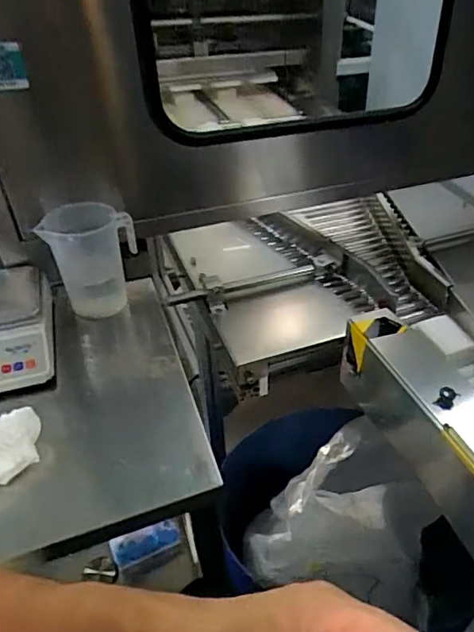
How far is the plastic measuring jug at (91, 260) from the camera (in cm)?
91.8
